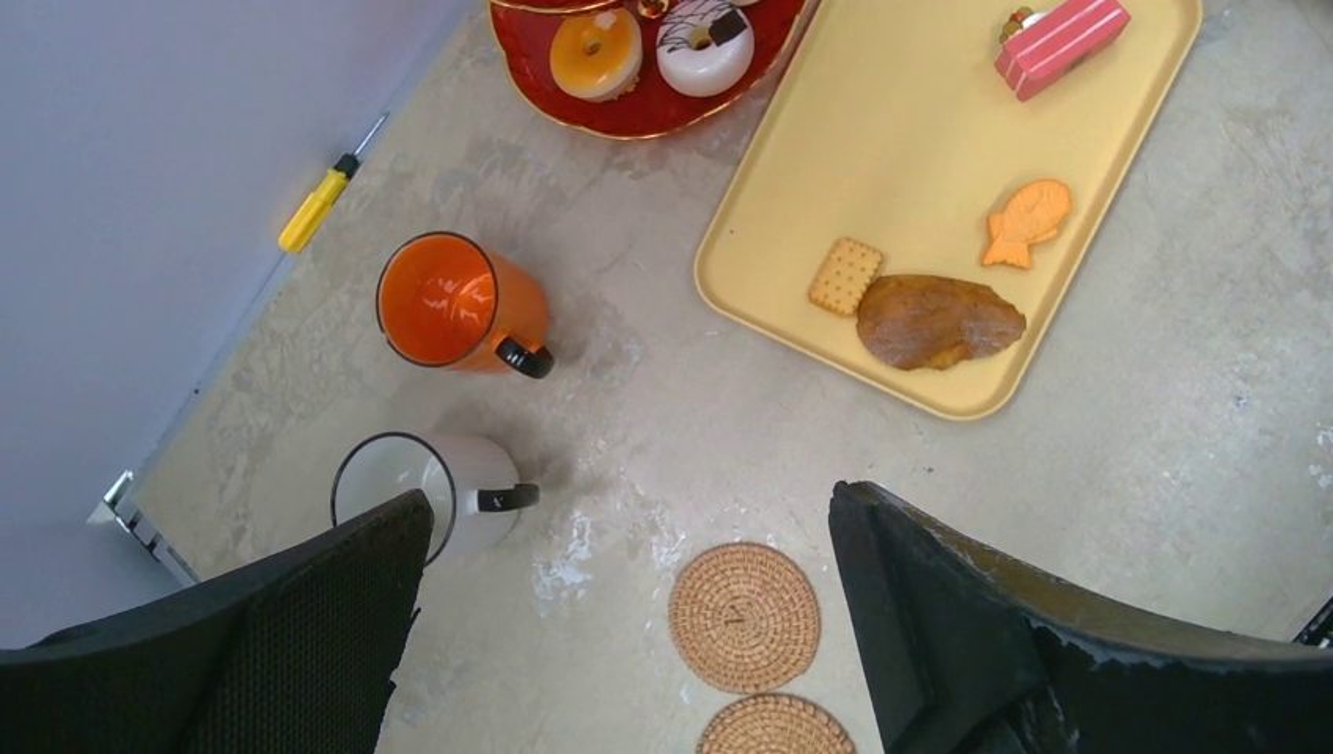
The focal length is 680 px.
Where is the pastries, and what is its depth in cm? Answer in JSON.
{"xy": [931, 319], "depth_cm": 41.3}
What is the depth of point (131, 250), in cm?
48.4
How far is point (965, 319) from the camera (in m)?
0.412
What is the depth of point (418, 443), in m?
0.410
